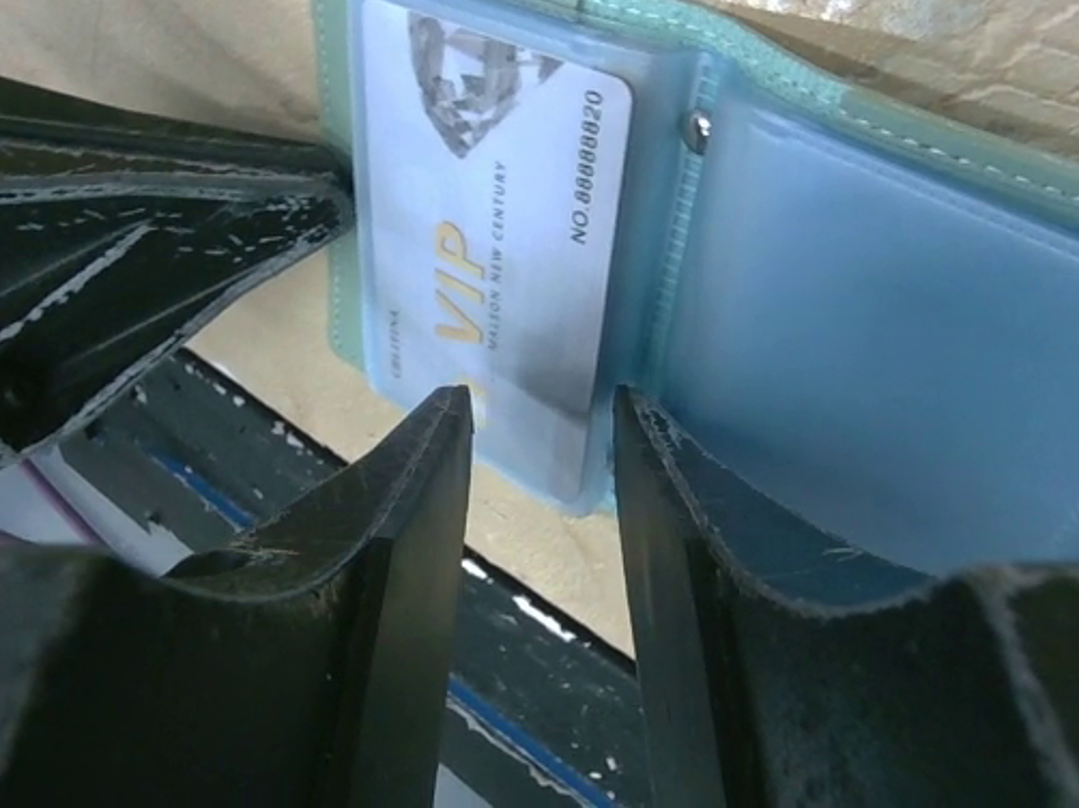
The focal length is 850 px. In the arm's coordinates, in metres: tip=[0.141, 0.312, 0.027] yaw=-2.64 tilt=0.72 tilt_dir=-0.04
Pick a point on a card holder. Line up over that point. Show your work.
Card holder: at (938, 329)
Where the gripper would land: (548, 398)
Error right in the picture ≈ 0.060 m
Error up in the picture ≈ 0.036 m
Picture right, in the arm's axes = (cos(yaw), sin(yaw)) = (cos(-2.64), sin(-2.64)) = (-0.877, -0.481)
Picture up, in the arm's axes = (-sin(yaw), cos(yaw)) = (0.481, -0.877)
Move = error right · picture right + error up · picture up = 0.060 · (-0.877, -0.481) + 0.036 · (0.481, -0.877) = (-0.035, -0.060) m
New position = tip + move = (0.141, 0.312) + (-0.035, -0.060) = (0.106, 0.252) m
Distance to move = √((-0.035)² + (-0.060)²) = 0.069 m
Already lined up (within 0.02 m)? 0.069 ≥ 0.02, so no
